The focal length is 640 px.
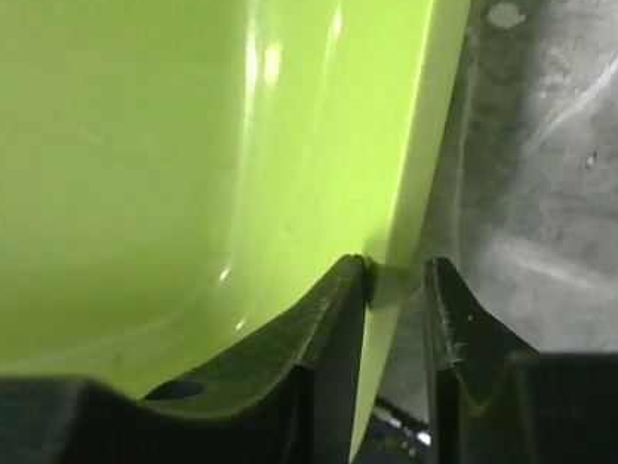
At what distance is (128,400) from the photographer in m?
0.039

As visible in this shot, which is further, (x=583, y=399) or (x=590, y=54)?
(x=590, y=54)

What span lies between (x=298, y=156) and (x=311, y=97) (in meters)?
0.019

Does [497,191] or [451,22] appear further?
[497,191]

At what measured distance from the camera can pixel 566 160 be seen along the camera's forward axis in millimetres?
141

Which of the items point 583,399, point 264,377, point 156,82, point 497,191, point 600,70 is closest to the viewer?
point 583,399

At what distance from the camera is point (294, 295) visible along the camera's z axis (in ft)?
0.664

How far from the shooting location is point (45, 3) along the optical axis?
168 mm

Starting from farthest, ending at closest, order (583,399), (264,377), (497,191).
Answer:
(497,191) > (264,377) > (583,399)

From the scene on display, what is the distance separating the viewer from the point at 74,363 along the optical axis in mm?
226

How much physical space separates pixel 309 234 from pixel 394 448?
86 mm

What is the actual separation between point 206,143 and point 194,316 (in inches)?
2.45

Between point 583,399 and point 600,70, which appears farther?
point 600,70

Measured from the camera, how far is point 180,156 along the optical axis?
196 mm

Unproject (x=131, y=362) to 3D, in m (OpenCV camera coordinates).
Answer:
(-0.056, 0.042, 0.226)

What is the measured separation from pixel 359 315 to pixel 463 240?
0.181 feet

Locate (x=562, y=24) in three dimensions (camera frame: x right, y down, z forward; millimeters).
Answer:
(54, -44, 128)

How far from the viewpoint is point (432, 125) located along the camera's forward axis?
14.0 cm

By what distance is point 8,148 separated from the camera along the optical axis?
0.613ft

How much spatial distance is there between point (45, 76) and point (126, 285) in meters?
0.070

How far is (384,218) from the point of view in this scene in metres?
0.153

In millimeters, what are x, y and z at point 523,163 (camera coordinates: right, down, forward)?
(52, -16, 148)
